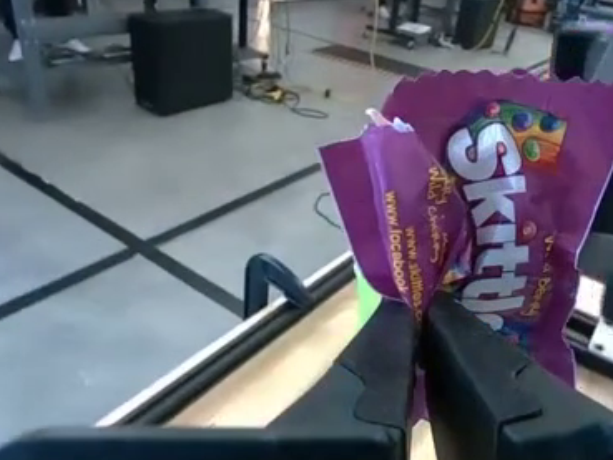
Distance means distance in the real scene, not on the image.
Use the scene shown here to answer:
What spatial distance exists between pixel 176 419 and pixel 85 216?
2.165 metres

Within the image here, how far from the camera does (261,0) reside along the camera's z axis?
4.635m

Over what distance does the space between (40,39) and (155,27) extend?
657mm

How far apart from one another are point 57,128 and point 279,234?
5.568ft

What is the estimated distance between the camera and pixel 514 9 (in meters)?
5.594

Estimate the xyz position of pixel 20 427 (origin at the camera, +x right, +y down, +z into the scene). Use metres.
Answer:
(-0.737, 0.515, 1.491)

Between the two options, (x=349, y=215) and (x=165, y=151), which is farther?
(x=165, y=151)

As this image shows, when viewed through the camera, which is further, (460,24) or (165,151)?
(460,24)

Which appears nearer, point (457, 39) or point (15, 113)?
point (15, 113)

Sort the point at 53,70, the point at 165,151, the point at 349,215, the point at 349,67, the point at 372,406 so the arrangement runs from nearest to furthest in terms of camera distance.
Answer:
1. the point at 372,406
2. the point at 349,215
3. the point at 165,151
4. the point at 53,70
5. the point at 349,67

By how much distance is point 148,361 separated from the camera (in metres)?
1.721

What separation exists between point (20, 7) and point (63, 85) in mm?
818

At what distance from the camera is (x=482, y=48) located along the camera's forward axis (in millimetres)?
5779

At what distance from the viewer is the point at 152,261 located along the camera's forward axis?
7.239ft

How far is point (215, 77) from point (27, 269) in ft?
6.938

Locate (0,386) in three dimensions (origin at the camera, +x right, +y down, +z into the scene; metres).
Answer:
(-0.850, 0.439, 1.615)

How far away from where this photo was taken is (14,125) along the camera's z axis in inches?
129.85

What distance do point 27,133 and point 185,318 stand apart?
1.917 m

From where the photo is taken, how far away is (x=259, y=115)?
3770 millimetres

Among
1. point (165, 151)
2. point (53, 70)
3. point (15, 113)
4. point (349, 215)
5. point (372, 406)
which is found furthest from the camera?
point (53, 70)

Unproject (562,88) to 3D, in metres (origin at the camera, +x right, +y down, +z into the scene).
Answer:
(0.052, -0.029, 0.103)

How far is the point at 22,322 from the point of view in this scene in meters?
1.849

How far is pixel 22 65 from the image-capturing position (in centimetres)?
358.7
